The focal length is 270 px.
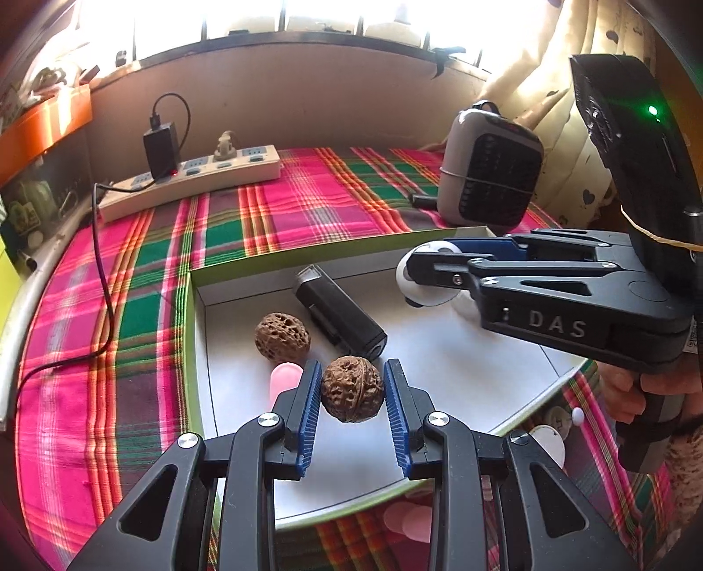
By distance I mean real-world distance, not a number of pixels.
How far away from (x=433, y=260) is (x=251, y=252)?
5.77 inches

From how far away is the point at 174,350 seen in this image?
146 mm

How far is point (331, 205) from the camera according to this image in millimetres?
274

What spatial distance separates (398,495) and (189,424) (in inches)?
3.46

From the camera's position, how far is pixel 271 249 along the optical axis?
0.707 feet

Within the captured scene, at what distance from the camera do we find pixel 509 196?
239mm

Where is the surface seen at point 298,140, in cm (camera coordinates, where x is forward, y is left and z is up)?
(43.4, 9.7, 29.2)

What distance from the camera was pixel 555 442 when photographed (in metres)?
0.10

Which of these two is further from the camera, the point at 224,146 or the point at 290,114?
the point at 290,114

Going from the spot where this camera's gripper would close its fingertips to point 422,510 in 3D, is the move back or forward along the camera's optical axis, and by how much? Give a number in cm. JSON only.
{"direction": "back", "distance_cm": 4.4}

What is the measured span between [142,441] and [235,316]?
104mm

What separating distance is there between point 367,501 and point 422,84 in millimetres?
603

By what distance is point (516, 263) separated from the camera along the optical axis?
9.7 centimetres

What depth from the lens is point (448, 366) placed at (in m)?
0.16

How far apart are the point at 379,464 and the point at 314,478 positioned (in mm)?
34

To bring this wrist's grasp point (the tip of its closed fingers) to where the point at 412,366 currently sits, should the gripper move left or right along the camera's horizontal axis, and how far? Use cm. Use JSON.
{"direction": "right", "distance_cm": 3.8}

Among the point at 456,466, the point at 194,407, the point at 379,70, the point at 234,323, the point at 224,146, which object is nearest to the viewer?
the point at 456,466

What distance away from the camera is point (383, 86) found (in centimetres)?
39.1

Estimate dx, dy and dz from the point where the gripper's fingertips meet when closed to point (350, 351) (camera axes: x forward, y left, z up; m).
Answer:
(0.016, 0.000, 0.006)

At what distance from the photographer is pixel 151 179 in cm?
25.2

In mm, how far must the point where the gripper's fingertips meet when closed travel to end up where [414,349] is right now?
55

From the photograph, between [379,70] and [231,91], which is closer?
[231,91]

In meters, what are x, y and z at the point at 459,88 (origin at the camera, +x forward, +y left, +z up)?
(0.409, -0.227, 0.441)

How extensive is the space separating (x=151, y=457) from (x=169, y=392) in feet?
0.14

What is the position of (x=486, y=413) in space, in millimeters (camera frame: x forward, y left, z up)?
(142, -83, -71)

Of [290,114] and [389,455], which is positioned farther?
[290,114]

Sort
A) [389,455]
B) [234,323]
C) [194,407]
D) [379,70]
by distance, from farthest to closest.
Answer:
1. [379,70]
2. [234,323]
3. [389,455]
4. [194,407]
